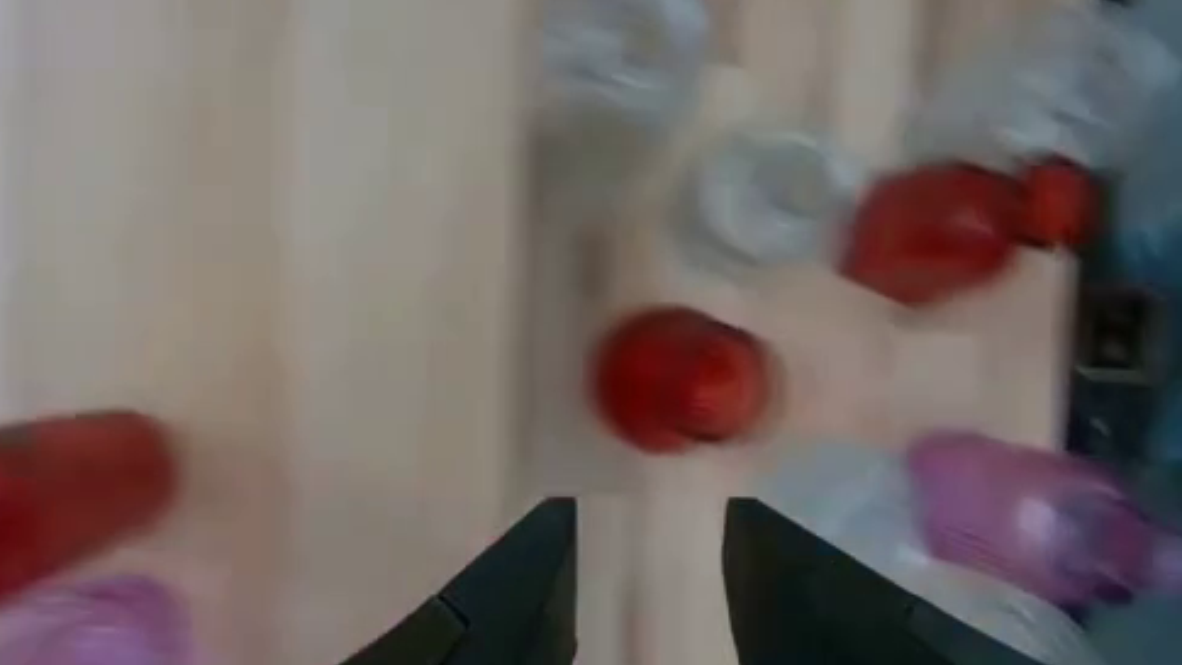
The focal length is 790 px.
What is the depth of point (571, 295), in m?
0.373
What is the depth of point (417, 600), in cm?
32.7
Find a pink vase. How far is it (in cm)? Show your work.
Position in the image: (1029, 515)
Edges: (1023, 585), (1073, 458)
Apparent size = √((1073 − 1023)² + (585 − 458)²) = 136 px
Actual size ≈ 5.5 cm
Distance from the camera = focal length × actual size ÷ apparent size = 790 × 5.5 ÷ 136 = 31.9 cm
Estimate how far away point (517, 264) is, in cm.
33.5
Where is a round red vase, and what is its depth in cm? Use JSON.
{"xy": [937, 222], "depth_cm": 32.6}
